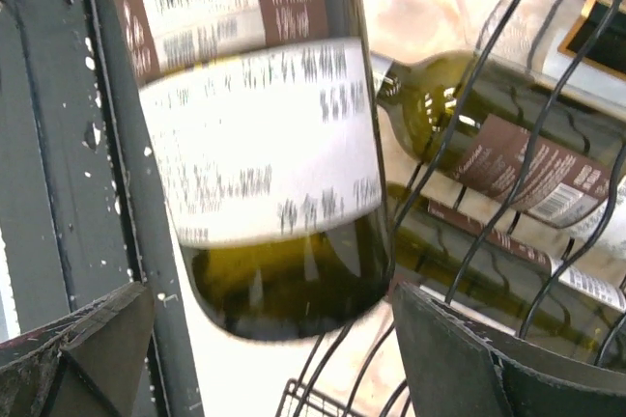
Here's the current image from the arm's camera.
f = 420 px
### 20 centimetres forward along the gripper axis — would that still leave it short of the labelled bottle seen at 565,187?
no

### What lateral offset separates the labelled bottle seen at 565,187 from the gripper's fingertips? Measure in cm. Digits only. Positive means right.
+16.5

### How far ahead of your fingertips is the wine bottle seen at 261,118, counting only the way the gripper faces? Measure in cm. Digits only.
0.8

